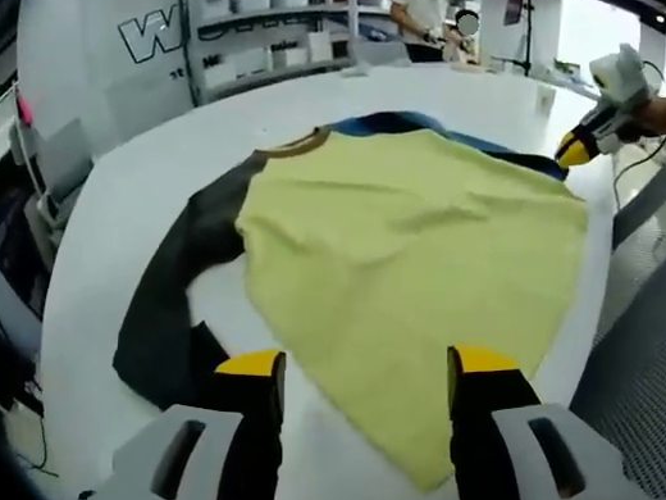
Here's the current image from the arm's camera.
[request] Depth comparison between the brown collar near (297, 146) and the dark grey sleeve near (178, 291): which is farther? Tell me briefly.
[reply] The brown collar is further.
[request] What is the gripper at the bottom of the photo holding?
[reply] It isn't holding anything, as its two jaws are open and apart.
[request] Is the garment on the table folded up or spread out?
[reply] It is spread out across the table, with some wrinkles.
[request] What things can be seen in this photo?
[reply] There is a long-sleeved top on a white table, gripper jaws with yellow tips, shelves with white containers, chairs and parts of people in the background.
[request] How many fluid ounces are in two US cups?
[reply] There are 16 US fluid ounces in two US cups.
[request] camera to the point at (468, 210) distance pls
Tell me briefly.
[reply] Maybe 9.8 inches.
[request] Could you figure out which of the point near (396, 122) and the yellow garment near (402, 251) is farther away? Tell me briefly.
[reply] That would be the point near (396, 122).
